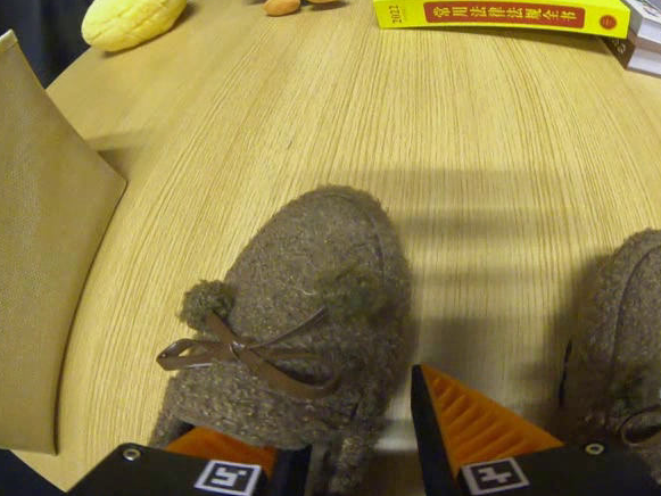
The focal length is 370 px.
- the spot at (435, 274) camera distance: 20.1 centimeters
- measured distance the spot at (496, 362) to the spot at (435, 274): 6.5 centimeters
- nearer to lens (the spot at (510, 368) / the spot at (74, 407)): the spot at (510, 368)
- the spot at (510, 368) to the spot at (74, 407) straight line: 28.8 centimeters
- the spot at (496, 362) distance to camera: 17.2 centimeters
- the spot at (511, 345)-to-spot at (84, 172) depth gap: 5.6 centimeters
